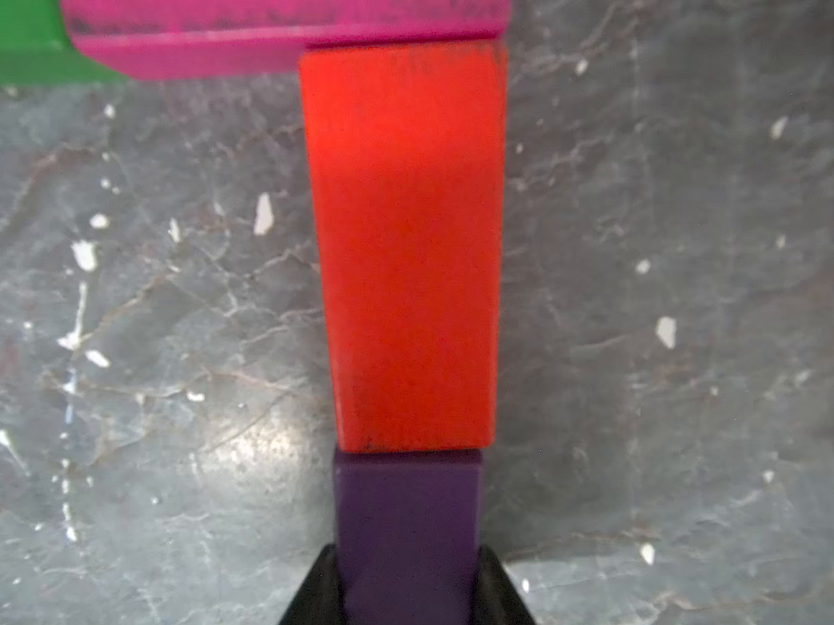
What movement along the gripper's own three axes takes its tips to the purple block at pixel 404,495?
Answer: 0.3 centimetres to the left, 3.0 centimetres up and 0.9 centimetres back.
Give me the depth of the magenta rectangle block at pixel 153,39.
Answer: 5.3 centimetres.
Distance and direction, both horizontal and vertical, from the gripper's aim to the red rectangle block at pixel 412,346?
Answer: 0.1 centimetres to the left and 5.8 centimetres up.
